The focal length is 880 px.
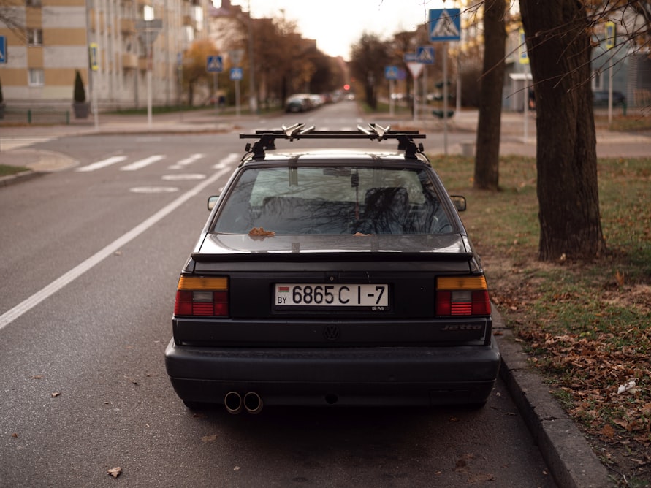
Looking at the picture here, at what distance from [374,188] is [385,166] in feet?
0.55

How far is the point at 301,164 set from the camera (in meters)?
5.24

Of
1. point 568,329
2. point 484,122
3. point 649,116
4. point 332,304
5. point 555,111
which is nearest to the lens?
point 332,304

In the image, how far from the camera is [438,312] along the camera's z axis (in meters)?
4.36

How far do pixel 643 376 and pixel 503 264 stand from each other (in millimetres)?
3744

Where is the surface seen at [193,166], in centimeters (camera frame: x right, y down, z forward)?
(-340, -200, 2264)

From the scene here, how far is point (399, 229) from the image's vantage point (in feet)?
15.6

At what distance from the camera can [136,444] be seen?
4.59 m

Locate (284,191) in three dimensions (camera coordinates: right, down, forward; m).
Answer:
(-0.24, -0.30, 5.09)

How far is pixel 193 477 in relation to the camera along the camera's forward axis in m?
4.17

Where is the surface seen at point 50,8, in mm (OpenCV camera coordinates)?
(-19535, -16712, 62606)

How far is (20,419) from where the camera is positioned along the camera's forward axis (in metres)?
4.94

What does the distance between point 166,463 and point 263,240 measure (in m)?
1.22

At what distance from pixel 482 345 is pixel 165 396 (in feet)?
6.71

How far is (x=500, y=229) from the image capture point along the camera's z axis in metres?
10.9

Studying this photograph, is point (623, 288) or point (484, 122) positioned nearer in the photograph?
point (623, 288)

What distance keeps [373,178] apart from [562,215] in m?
3.78

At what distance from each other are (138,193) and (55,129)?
2655cm

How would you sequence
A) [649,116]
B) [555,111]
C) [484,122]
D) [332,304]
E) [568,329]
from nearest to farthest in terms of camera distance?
[332,304] → [568,329] → [555,111] → [484,122] → [649,116]

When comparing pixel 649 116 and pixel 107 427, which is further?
pixel 649 116

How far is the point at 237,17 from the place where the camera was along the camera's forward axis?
7373cm

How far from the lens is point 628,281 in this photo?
7517mm

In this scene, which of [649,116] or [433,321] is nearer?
[433,321]
